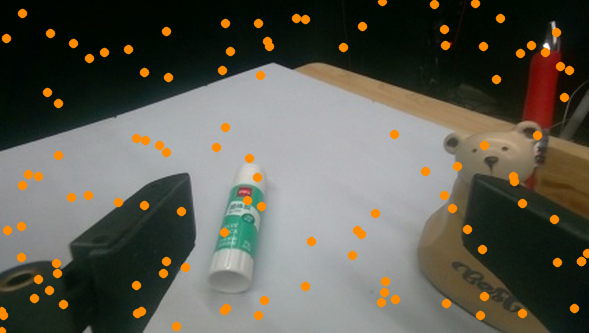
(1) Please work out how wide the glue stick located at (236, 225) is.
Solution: 2.4 cm
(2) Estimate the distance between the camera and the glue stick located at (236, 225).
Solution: 19.0 cm
